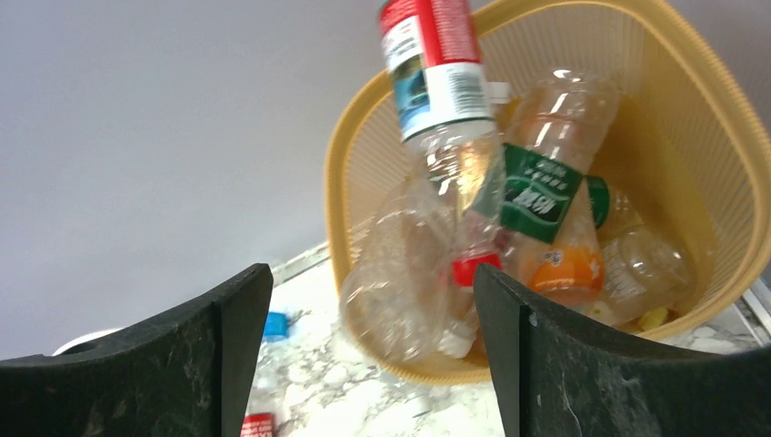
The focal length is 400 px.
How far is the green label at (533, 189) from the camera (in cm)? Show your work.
Physical span ≈ 5.2 cm
Edges: (518, 231), (545, 158)
Span in pixels = √((545 − 518)² + (231 − 158)²) = 78 px
Depth = focal length × physical span ÷ span in pixels = 400 × 5.2 ÷ 78 = 26.7 cm
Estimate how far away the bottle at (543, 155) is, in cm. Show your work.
Physical span ≈ 14.0 cm
Edges: (501, 244), (585, 72)
Span in pixels = √((585 − 501)² + (244 − 72)²) = 191 px
Depth = focal length × physical span ÷ span in pixels = 400 × 14.0 ÷ 191 = 29.3 cm
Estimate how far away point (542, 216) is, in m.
0.266
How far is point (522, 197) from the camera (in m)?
0.266
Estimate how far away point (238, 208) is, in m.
0.572
